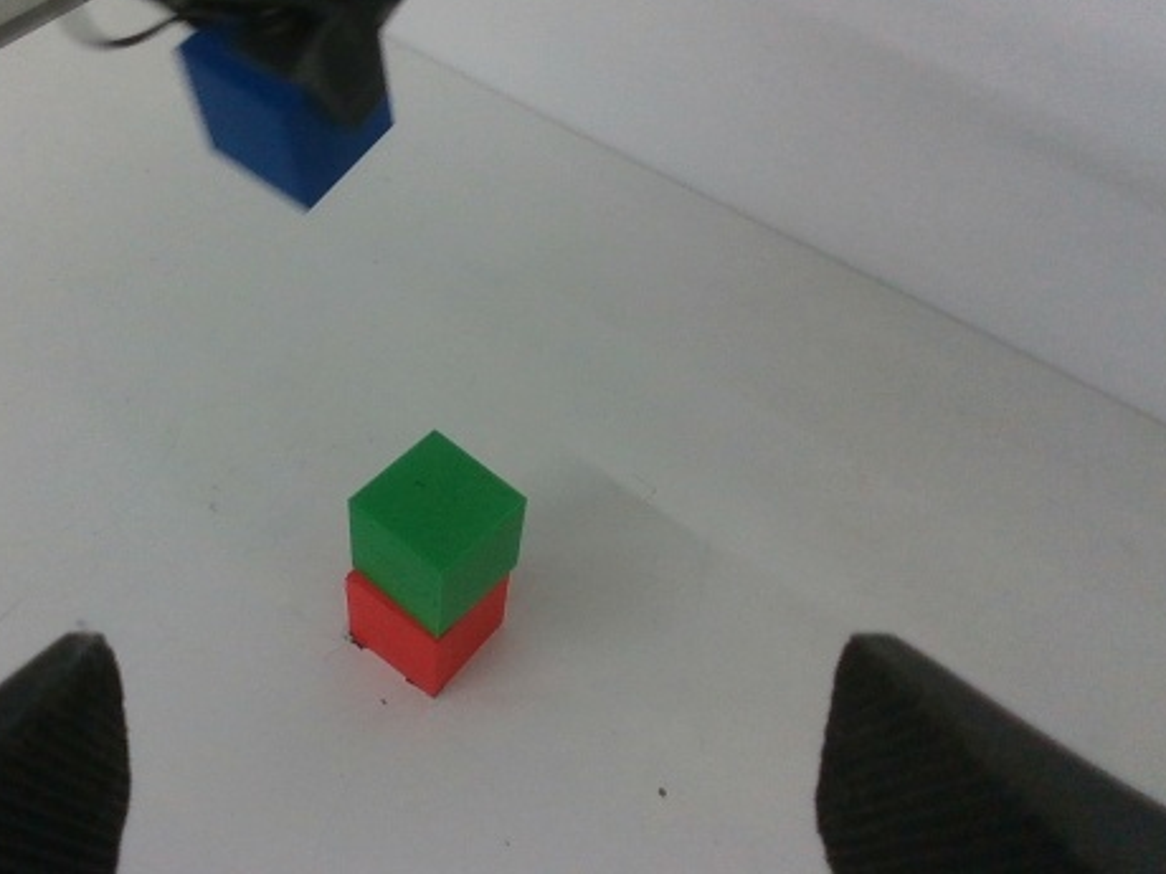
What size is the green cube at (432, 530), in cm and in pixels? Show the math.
True span ≈ 6.4 cm
Edge pixels: (383, 588), (485, 469)
Span in the image = √((485 − 383)² + (588 − 469)²) = 157 px
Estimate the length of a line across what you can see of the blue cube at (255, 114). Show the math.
True span ≈ 5.5 cm
Edge pixels: (194, 89), (358, 158)
Span in the image = √((358 − 194)² + (158 − 89)²) = 178 px
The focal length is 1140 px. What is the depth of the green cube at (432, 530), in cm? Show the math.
Distance from the camera = focal length × true span ÷ span in the image = 1140 × 6.4 ÷ 157 = 46.5 cm
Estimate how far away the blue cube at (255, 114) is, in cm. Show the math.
Distance from the camera = focal length × true span ÷ span in the image = 1140 × 5.5 ÷ 178 = 35.2 cm
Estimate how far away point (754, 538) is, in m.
0.555
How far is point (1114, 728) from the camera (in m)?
0.503
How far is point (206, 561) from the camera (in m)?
0.537
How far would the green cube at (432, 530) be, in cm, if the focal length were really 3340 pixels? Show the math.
Distance from the camera = focal length × true span ÷ span in the image = 3340 × 6.4 ÷ 157 = 136.2 cm
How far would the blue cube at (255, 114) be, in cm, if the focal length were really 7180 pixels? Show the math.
Distance from the camera = focal length × true span ÷ span in the image = 7180 × 5.5 ÷ 178 = 221.9 cm
